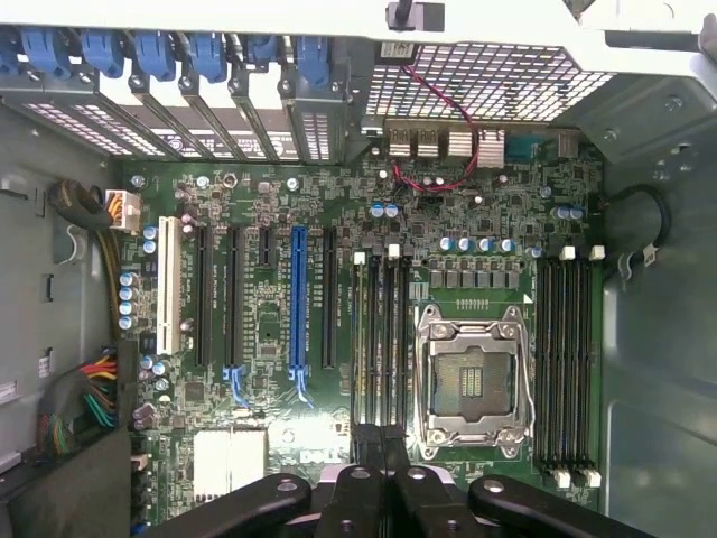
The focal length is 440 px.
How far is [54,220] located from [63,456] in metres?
0.120

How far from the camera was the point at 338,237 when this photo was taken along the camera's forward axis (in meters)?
0.294

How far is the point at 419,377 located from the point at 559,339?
99 mm

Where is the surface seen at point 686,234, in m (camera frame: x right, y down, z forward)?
(0.176, -0.021, 0.234)

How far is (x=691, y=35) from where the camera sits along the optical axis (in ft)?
0.545

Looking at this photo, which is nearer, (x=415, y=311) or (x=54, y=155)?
(x=54, y=155)

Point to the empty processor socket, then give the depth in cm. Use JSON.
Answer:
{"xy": [471, 382], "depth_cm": 29.5}

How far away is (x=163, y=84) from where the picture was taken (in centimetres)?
18.2

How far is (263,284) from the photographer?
0.956ft

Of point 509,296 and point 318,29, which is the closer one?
point 318,29

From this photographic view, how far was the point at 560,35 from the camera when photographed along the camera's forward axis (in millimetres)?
147

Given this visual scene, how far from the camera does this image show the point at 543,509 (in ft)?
0.279

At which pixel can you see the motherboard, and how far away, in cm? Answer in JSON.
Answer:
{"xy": [270, 325], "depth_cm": 29.1}

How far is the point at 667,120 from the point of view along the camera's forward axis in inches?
7.84

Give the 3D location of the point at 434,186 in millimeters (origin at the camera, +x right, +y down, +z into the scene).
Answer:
(51, -58, 295)

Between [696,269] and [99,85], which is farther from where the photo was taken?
[696,269]

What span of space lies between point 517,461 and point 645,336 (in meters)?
0.116

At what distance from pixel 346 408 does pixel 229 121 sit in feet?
0.623

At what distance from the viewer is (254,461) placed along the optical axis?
11.14 inches
